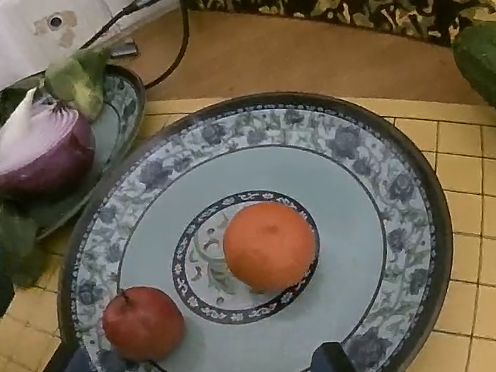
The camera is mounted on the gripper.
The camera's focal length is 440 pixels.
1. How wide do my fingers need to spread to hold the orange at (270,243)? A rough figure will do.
4 cm
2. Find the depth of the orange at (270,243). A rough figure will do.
16 cm
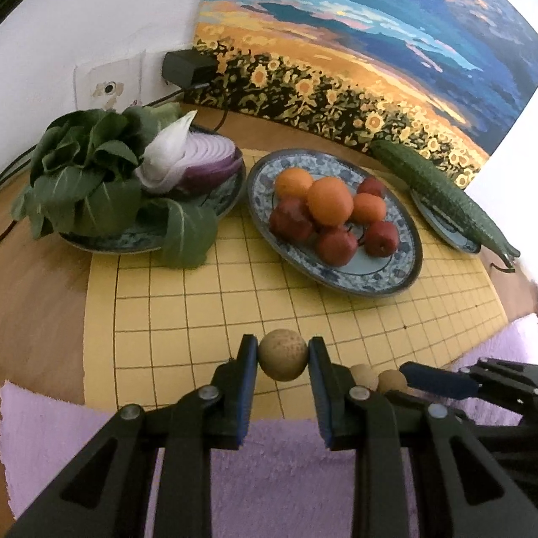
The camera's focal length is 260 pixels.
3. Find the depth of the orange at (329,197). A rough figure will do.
16 cm
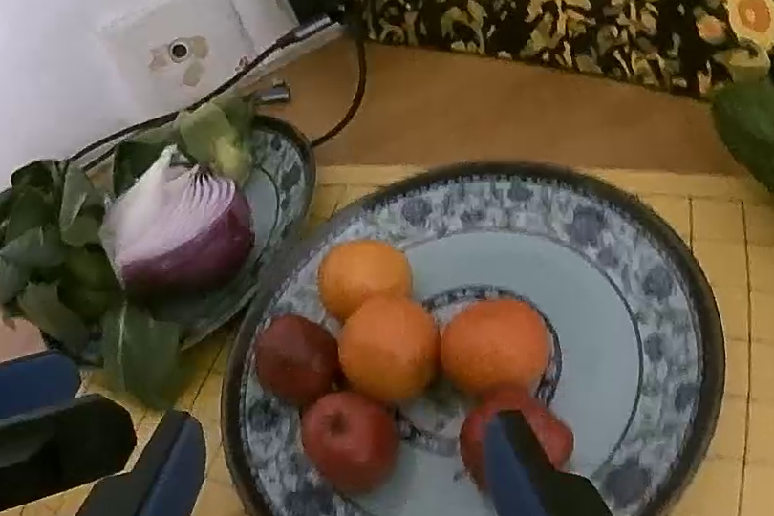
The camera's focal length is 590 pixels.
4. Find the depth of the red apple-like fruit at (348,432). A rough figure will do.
17 cm
